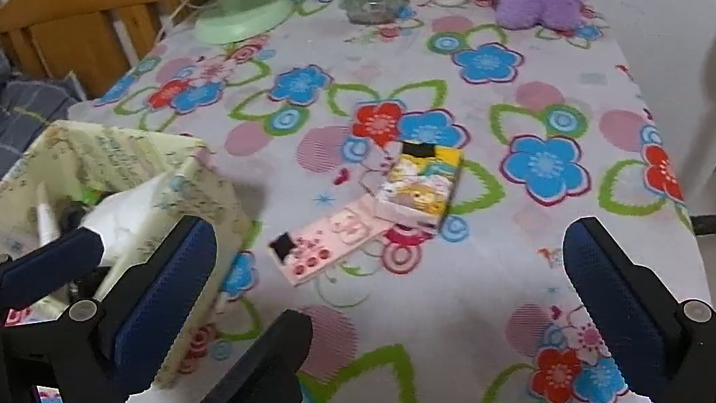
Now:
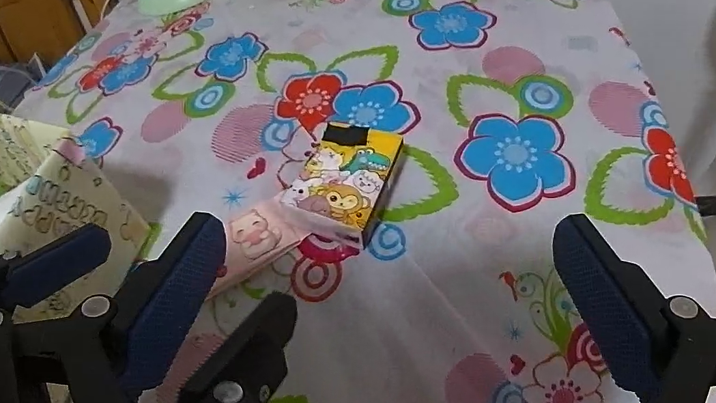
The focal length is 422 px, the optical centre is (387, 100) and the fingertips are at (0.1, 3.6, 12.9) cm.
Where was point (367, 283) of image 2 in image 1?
[441, 259]
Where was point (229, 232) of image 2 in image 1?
[328, 225]
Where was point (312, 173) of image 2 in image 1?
[397, 177]
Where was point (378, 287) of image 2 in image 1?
[450, 261]
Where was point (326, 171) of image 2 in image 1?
[407, 176]
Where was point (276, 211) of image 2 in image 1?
[366, 208]
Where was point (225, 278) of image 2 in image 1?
[328, 260]
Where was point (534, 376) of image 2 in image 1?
[568, 320]
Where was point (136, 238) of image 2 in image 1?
[242, 233]
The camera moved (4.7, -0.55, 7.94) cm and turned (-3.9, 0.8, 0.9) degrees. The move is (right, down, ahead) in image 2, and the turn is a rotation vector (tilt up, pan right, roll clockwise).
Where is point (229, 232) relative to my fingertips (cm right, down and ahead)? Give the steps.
In image 1: (328, 225)
Lens distortion: too large to triangulate
Estimated depth: about 23.0 cm
Right of the camera: about -9.4 cm
Down from the camera: about 7.9 cm
From the fingertips = (right, down, depth) - fingertips = (-9.4, 7.9, 23.0) - (0.1, 3.6, 12.9) = (-9.5, 4.3, 10.1) cm
Between the fingers? no
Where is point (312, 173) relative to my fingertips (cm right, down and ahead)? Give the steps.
In image 1: (397, 177)
Lens distortion: small
Without the rotation = (397, 177) rotated by (3.9, -0.8, -0.9) degrees = (392, 148)
Parallax in x = 392 - 312 = 80 px
Pixels from centre = 392 - 387 = 5 px
Depth = (focal length * move right - pixels from centre * move ahead) / parallax = (422 * 4.7 - 5 * 7.94) / 80 = (1983.4 - 39.7) / 80 = 1943.7 / 80 = 24.3 cm
Right of the camera: about -4.4 cm
Down from the camera: about 4.3 cm
From the fingertips = (right, down, depth) - fingertips = (-4.4, 4.3, 24.3) - (0.1, 3.6, 12.9) = (-4.5, 0.7, 11.4) cm
Between the fingers? no
